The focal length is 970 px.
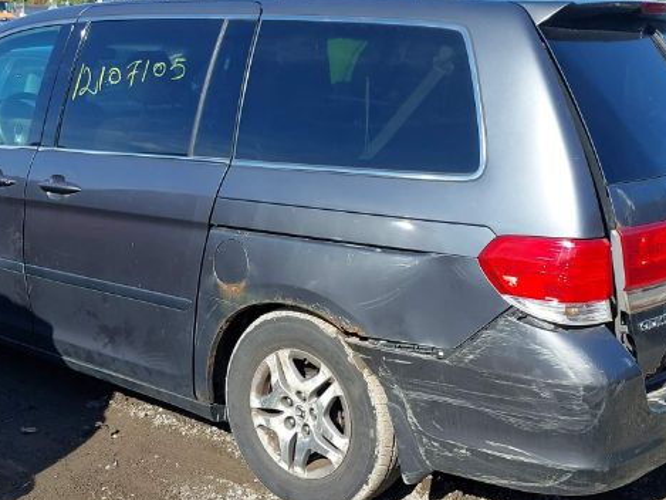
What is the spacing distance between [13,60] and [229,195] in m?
1.91

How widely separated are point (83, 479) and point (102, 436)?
421 millimetres

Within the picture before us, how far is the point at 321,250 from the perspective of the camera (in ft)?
11.2

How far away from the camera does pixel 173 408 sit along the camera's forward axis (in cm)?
481

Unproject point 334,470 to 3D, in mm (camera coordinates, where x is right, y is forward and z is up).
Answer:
(6, 3612, -821)

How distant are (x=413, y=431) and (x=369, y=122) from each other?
109 cm

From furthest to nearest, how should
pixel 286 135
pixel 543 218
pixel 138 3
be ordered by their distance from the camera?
pixel 138 3 > pixel 286 135 > pixel 543 218

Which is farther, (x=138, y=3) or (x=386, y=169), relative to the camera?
(x=138, y=3)

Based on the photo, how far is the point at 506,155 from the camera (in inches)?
121

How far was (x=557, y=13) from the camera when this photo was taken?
3236mm

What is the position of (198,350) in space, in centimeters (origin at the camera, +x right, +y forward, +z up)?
(-54, 392, -40)

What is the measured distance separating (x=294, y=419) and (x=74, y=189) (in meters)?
1.47

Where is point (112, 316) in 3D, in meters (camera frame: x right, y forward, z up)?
(-0.96, 4.24, -0.29)

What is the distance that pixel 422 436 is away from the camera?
10.8ft

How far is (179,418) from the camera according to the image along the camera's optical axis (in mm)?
4692

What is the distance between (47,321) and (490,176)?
8.00ft

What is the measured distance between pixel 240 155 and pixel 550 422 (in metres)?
1.57

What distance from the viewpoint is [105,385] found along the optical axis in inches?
200

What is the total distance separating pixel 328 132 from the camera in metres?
3.54

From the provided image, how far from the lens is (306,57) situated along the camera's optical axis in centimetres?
371

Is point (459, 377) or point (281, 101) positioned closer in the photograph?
point (459, 377)

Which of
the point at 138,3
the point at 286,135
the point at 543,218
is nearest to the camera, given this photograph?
the point at 543,218

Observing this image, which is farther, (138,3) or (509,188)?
(138,3)
